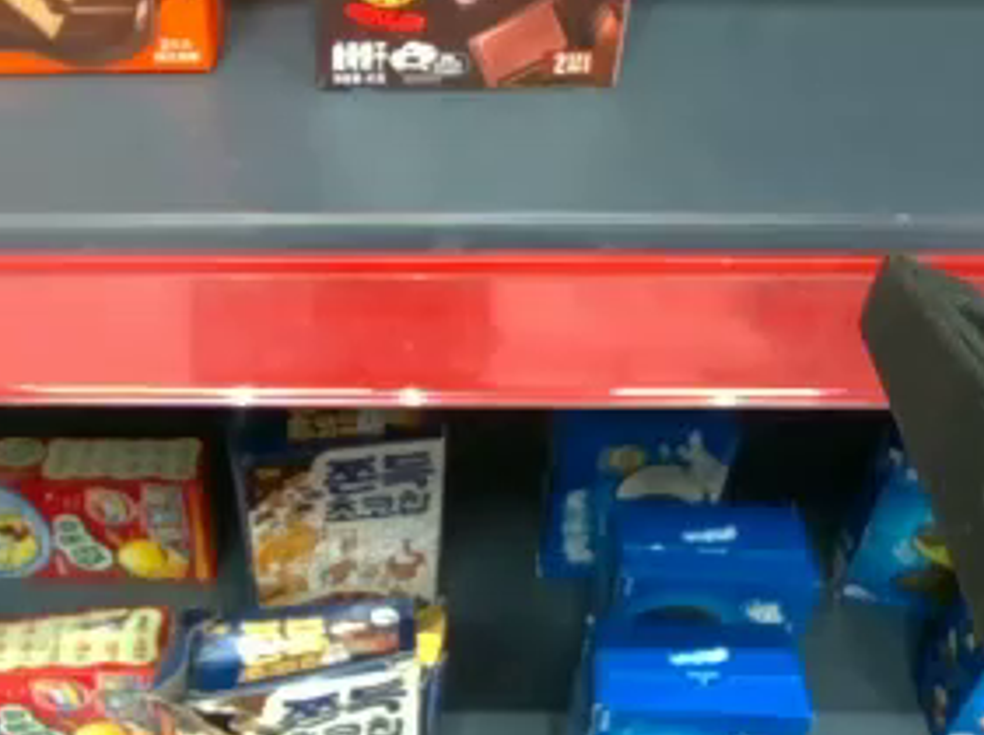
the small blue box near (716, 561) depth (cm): 55.3
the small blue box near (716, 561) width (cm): 5.6
